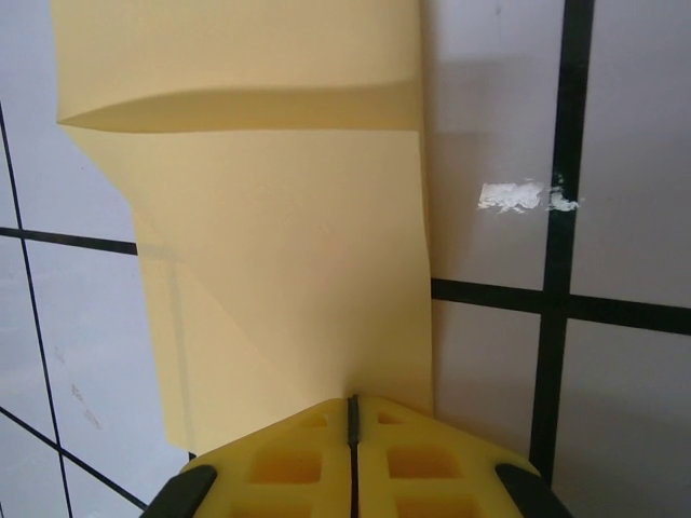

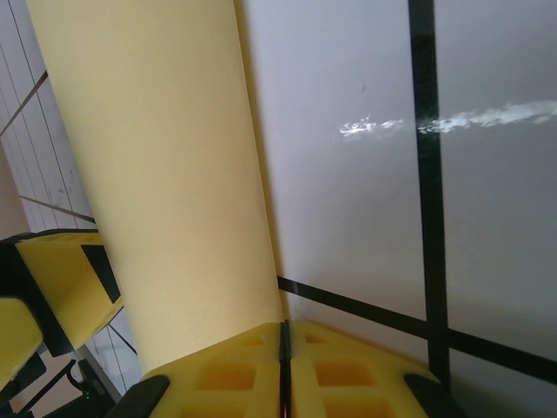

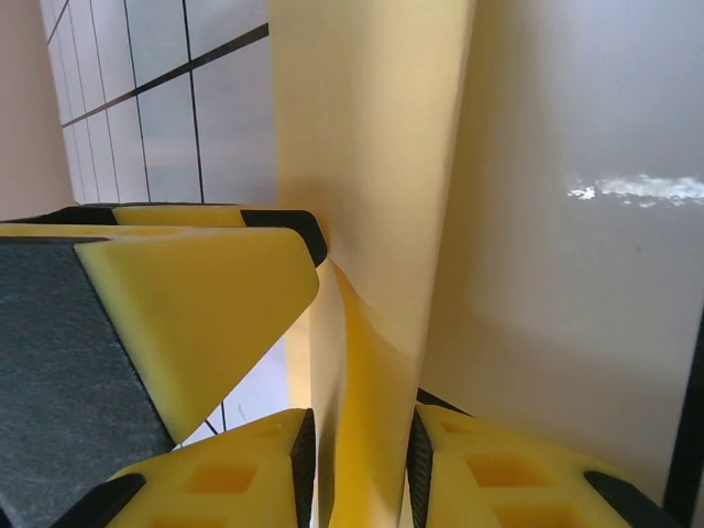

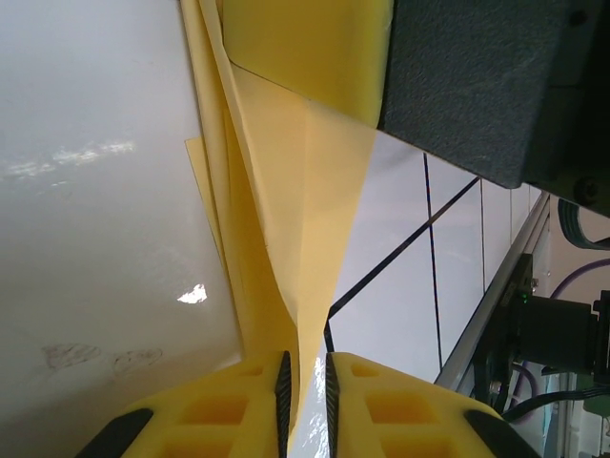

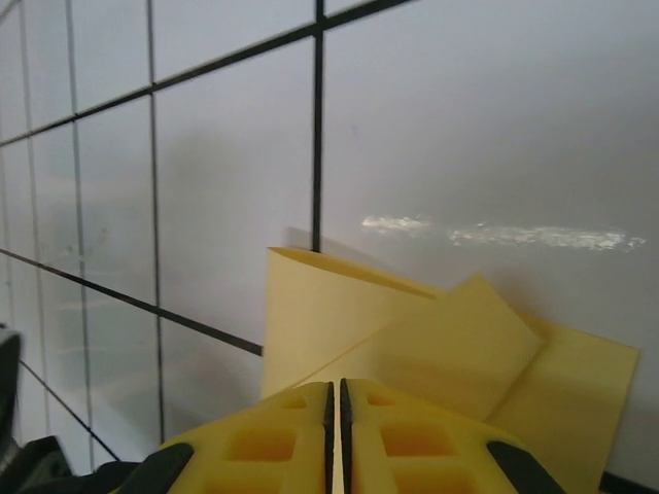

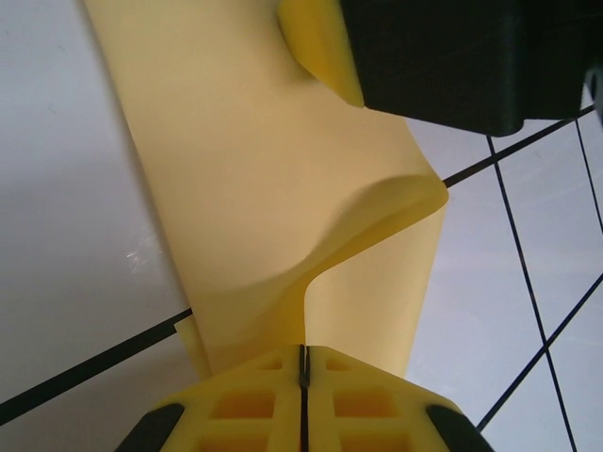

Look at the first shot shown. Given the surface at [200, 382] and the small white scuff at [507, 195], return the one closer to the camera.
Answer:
small white scuff at [507, 195]
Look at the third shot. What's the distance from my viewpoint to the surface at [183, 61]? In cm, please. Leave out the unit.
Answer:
20.1
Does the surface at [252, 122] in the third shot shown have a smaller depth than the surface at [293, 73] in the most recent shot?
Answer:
no
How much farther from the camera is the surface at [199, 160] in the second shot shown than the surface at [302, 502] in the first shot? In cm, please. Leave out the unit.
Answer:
2.7
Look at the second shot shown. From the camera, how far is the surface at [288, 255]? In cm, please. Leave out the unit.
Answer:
8.9
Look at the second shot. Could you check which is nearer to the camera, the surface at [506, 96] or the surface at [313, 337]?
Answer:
surface at [506, 96]
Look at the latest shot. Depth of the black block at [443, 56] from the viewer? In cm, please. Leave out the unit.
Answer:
7.7
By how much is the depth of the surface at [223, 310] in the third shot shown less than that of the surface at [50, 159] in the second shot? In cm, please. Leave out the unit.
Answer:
21.7
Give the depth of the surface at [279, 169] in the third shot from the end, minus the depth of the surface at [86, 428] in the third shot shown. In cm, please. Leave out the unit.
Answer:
3.9
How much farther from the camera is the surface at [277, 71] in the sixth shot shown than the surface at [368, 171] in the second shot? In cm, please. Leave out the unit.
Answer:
4.6
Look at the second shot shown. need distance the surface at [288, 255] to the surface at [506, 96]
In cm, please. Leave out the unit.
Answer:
5.8
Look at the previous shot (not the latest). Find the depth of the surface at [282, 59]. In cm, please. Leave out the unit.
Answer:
12.3
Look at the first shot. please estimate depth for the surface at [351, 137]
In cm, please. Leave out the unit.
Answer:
7.9
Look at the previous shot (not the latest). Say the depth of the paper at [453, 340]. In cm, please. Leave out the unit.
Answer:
9.0
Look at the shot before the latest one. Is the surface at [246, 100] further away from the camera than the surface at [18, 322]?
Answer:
no
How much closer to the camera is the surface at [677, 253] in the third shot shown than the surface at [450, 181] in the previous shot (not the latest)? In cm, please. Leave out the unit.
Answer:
2.8
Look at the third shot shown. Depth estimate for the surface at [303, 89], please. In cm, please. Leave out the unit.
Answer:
12.8
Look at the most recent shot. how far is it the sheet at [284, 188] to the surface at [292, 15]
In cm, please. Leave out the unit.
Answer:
4.8
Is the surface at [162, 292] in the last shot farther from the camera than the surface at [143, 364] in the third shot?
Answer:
yes
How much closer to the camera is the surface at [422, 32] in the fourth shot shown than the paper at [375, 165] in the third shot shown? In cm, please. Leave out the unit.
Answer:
4.0
